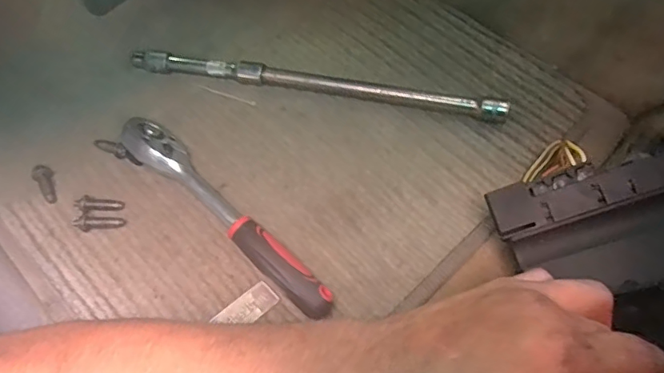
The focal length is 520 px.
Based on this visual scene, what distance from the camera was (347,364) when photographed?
0.780ft

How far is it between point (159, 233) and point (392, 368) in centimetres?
26.5

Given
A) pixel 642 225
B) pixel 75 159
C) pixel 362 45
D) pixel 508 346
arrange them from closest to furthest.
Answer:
pixel 508 346
pixel 642 225
pixel 75 159
pixel 362 45

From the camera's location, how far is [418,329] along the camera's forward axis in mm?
255

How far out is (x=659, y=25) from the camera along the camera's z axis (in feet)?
1.52

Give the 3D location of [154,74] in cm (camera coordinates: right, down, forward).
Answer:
(-18.2, -11.6, 53.4)

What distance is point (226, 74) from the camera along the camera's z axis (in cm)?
52.7

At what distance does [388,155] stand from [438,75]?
106 mm

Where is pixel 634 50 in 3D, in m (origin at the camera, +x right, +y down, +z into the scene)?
(0.283, -0.127, 0.485)

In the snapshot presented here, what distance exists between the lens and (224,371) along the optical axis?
225 mm

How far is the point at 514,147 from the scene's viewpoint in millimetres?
478

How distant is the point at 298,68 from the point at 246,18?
0.11m

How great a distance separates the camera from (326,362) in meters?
0.24

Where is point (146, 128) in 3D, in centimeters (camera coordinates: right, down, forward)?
(-16.3, -5.1, 45.6)

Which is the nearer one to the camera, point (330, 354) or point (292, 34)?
point (330, 354)

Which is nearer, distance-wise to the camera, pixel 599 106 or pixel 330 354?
pixel 330 354

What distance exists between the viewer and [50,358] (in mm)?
213

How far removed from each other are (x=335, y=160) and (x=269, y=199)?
0.233 feet

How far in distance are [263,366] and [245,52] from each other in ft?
1.31

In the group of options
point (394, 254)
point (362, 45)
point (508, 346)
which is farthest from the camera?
point (362, 45)

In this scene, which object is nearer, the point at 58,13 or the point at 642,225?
the point at 642,225

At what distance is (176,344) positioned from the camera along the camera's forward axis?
0.757 feet
